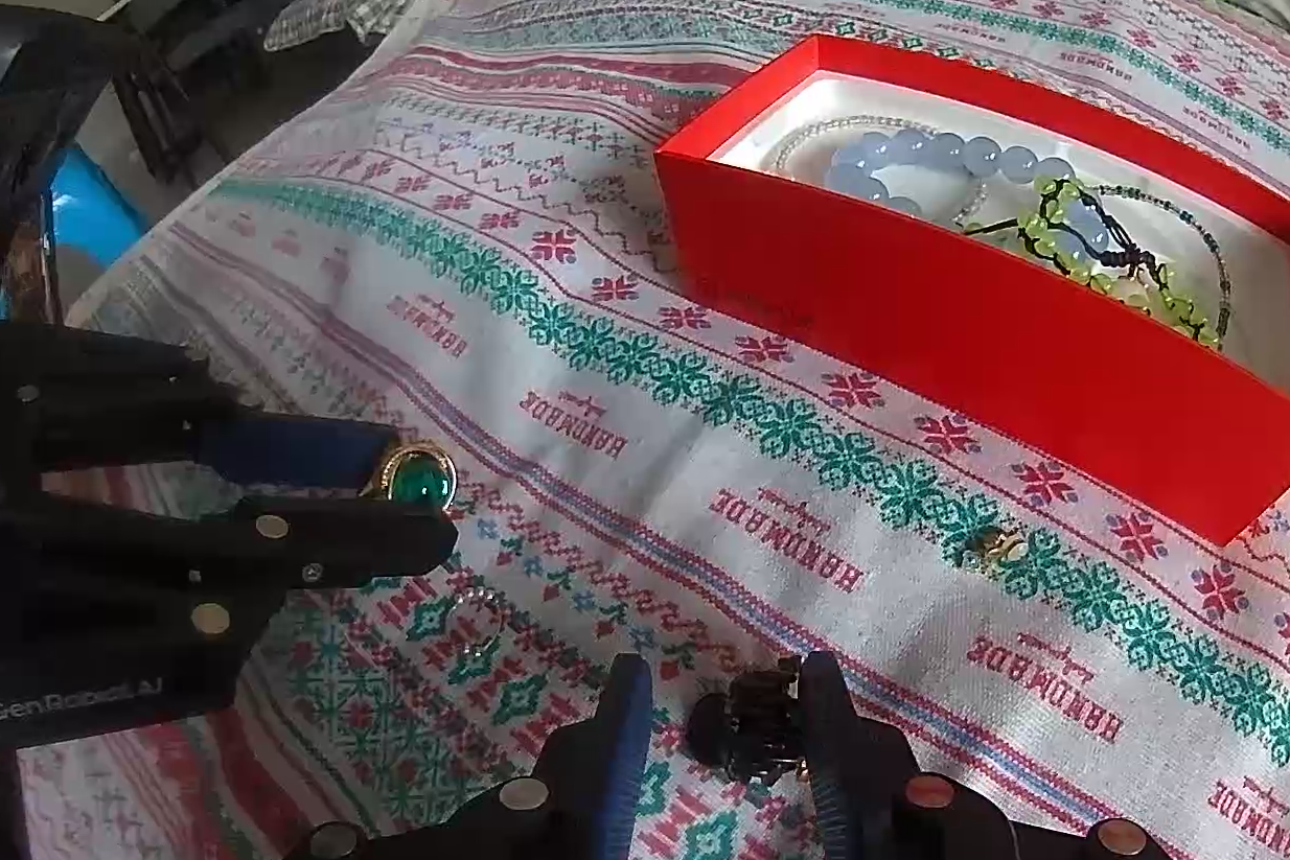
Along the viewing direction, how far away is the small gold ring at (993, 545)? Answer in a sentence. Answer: The camera is 14.2 cm from the small gold ring at (993, 545).
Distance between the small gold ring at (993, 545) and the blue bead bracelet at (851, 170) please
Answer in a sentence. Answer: They're about 10.4 cm apart.
